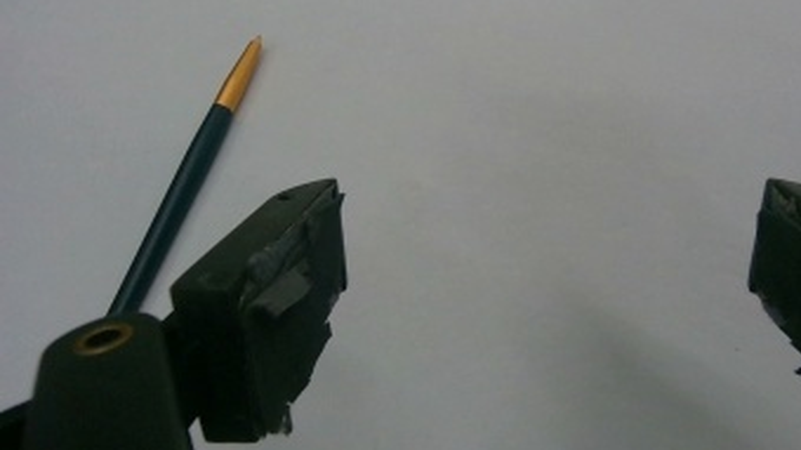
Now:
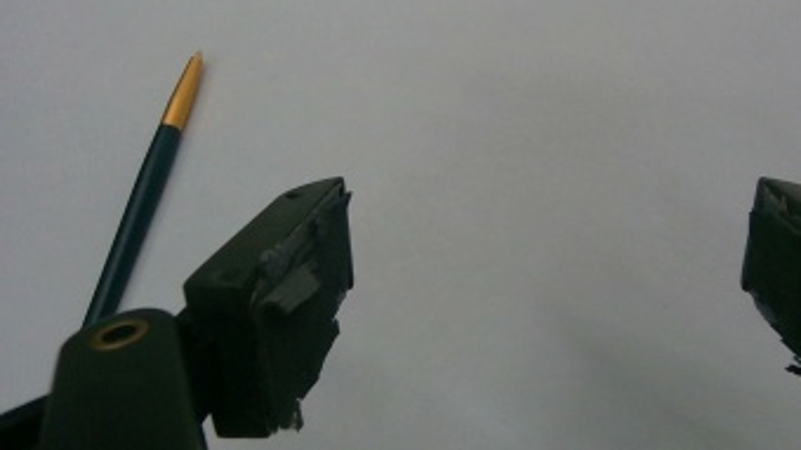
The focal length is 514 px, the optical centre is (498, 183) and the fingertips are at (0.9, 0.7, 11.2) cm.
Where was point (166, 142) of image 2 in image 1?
[217, 123]
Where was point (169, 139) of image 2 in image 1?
[220, 120]
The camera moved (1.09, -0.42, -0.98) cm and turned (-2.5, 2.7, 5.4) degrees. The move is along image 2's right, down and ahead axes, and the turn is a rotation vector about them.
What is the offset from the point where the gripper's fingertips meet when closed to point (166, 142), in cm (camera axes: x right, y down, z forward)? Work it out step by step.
Match in image 1: (217, 123)
Lens distortion: small
Without the rotation = (217, 123) rotated by (2.5, -2.7, -5.4) degrees = (178, 127)
Disparity in y = 127 - 142 = -15 px
Pixels from centre = 127 - 183 = -56 px
Depth = (focal length · move down - pixels from centre · move ahead) / disparity = (514 · (-0.42) - (-56) · (-0.98)) / (-15) = (-215.88 - 54.88) / (-15) = -270.76 / (-15) = 18.1 cm
Right of the camera = (x - centre x) · depth / focal length = (166 - 498) · 18.1 / 514 = -11.7 cm
Down from the camera = (y - centre y) · depth / focal length = (142 - 183) · 18.1 / 514 = -1.4 cm
From the fingertips = (right, down, depth) - fingertips = (-11.7, -1.4, 18.1) - (0.9, 0.7, 11.2) = (-12.6, -2.1, 6.9) cm
Between the fingers? no
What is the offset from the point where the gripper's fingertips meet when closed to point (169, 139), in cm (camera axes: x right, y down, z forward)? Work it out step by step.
Match in image 1: (220, 120)
Lens distortion: small
Without the rotation = (220, 120) rotated by (2.5, -2.7, -5.4) degrees = (180, 124)
Disparity in y = 124 - 139 = -15 px
Pixels from centre = 124 - 183 = -59 px
Depth = (focal length · move down - pixels from centre · move ahead) / disparity = (514 · (-0.42) - (-59) · (-0.98)) / (-15) = (-215.88 - 57.82) / (-15) = -273.7 / (-15) = 18.2 cm
Right of the camera = (x - centre x) · depth / focal length = (169 - 498) · 18.2 / 514 = -11.6 cm
Down from the camera = (y - centre y) · depth / focal length = (139 - 183) · 18.2 / 514 = -1.6 cm
From the fingertips = (right, down, depth) - fingertips = (-11.6, -1.6, 18.2) - (0.9, 0.7, 11.2) = (-12.5, -2.3, 7.0) cm
Between the fingers? no
